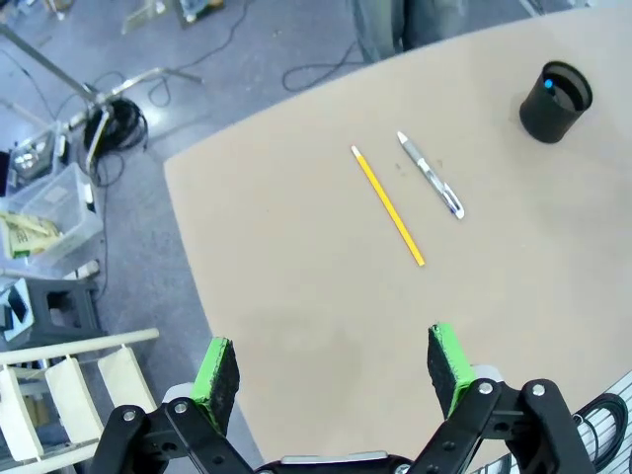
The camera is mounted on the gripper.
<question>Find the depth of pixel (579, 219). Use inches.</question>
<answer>Looks like 15.9in.</answer>
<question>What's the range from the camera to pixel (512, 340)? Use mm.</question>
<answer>It's roughly 396mm from the lens.</answer>
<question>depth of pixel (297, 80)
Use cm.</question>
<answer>About 153.7cm.</answer>
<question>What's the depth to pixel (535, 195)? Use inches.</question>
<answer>About 16.6in.</answer>
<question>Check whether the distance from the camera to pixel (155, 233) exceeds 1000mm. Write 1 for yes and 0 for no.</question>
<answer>1</answer>
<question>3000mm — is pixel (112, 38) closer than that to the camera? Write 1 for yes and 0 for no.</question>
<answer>1</answer>
